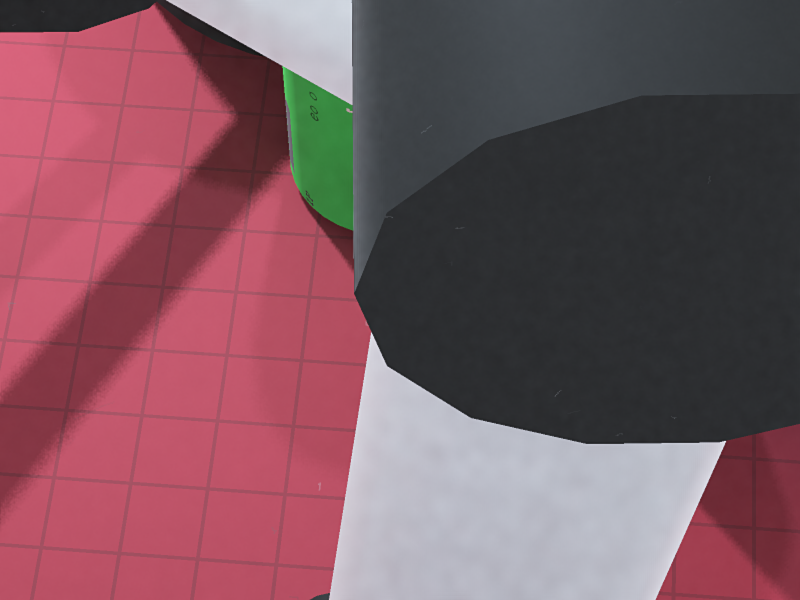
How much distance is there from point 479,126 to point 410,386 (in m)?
0.116

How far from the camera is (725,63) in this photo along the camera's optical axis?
27.6 cm

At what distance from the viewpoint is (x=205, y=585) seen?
83.8cm

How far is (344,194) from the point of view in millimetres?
894

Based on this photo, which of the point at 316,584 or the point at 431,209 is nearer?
the point at 431,209

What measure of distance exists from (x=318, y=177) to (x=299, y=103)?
0.132 feet

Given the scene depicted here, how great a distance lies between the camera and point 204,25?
3.174 feet

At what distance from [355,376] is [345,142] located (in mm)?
92

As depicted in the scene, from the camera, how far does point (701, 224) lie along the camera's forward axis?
0.974 ft

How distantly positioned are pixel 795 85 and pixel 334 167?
0.612 metres

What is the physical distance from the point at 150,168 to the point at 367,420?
52.3 centimetres

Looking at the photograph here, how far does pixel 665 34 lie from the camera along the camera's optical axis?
0.912ft

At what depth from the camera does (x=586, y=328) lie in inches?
12.54

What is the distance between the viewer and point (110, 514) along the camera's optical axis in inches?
33.61

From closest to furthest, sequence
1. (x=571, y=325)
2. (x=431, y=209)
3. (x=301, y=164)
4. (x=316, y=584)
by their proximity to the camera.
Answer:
(x=431, y=209), (x=571, y=325), (x=316, y=584), (x=301, y=164)

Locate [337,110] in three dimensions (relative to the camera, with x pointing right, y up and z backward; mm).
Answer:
(-23, 70, -848)

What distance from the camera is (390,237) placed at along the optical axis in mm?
298

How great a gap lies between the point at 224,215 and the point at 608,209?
0.639 metres

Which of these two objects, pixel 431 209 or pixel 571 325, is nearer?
pixel 431 209

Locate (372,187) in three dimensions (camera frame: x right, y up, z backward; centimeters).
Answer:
(-0.4, 1.5, -30.5)

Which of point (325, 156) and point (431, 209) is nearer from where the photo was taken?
point (431, 209)

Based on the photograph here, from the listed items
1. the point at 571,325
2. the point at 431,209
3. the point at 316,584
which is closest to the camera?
the point at 431,209

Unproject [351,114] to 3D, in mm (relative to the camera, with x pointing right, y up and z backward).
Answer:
(-18, 69, -847)
